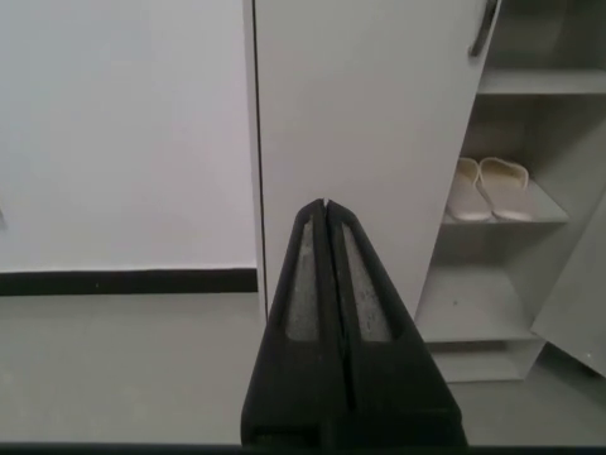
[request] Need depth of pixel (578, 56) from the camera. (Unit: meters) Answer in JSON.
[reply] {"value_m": 0.632}
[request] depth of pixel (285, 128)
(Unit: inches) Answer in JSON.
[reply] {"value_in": 17.6}
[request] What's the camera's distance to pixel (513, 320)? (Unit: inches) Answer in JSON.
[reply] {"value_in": 29.7}
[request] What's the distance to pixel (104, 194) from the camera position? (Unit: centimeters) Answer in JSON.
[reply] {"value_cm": 78.9}
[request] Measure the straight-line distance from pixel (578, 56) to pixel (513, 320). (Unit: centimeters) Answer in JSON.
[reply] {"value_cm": 44.3}
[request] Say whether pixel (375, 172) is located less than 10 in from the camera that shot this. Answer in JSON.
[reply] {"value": false}
